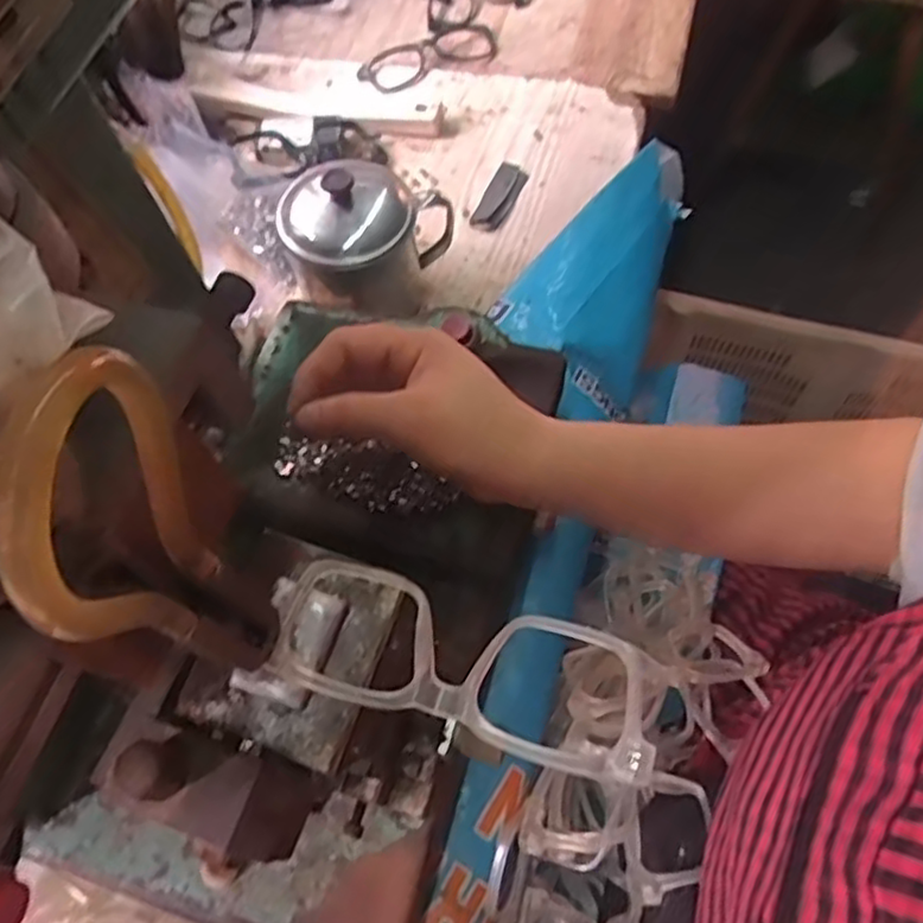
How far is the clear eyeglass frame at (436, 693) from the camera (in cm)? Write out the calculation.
Edge pixels: (279, 619), (642, 722)
True size: about 13.1 cm
Size in pixels = sqrt((642 - 279)^2 + (722 - 619)^2) = 377 px
Focal length: about 740 px
Depth = focal length * true size / size in pixels = 740 * 13.1 / 377 = 25.7 cm
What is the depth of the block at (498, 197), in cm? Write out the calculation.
Edge pixels: (517, 165), (481, 230)
True size: about 6.1 cm
Size in pixels = sqrt((517 - 481)^2 + (230 - 165)^2) = 74 px
Depth = focal length * true size / size in pixels = 740 * 6.1 / 74 = 61.0 cm
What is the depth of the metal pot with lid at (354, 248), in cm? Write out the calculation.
Edge pixels: (275, 226), (454, 226)
True size: about 12.8 cm
Size in pixels = 454 - 275 = 179 px
Depth = focal length * true size / size in pixels = 740 * 12.8 / 179 = 52.9 cm
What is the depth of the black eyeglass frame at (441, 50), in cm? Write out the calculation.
Edge pixels: (361, 81), (494, 34)
True size: about 13.7 cm
Size in pixels = sqrt((494 - 361)^2 + (81 - 34)^2) = 141 px
Depth = focal length * true size / size in pixels = 740 * 13.7 / 141 = 71.9 cm
